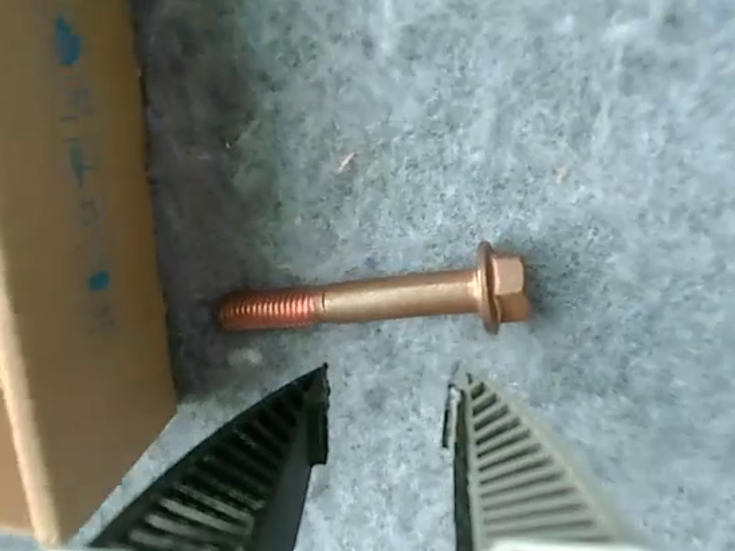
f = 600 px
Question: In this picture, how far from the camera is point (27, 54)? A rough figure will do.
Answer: 10 cm

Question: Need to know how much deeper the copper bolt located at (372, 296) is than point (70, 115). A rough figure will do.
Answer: 3 cm

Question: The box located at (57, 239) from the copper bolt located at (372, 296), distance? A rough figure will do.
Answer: 7 cm

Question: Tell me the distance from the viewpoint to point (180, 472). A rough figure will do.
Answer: 10 cm

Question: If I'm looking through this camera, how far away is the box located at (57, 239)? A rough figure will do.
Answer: 11 cm

